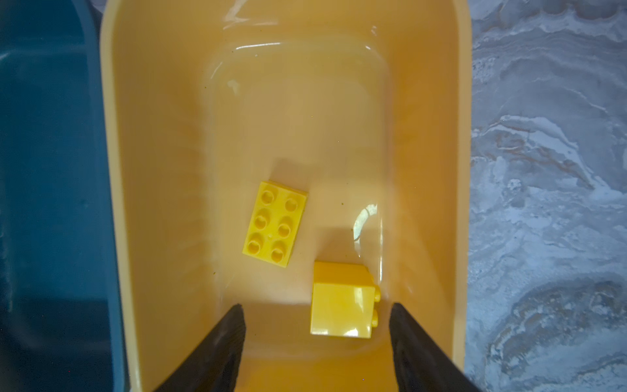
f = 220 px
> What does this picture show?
Two yellow toy bricks lie in a yellow-orange plastic bin, with dark gripper fingers at the bottom edge, a blue container on the left and a grey marbled surface on the right.
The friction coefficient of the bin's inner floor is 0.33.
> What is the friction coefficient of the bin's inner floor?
0.33
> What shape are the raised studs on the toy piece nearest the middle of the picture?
The studs are round.
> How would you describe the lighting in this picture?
Dim, with some glossy reflections
> Relative to the hand, does the yellow brick seen at (342, 302) fall on the left or right?
Right.
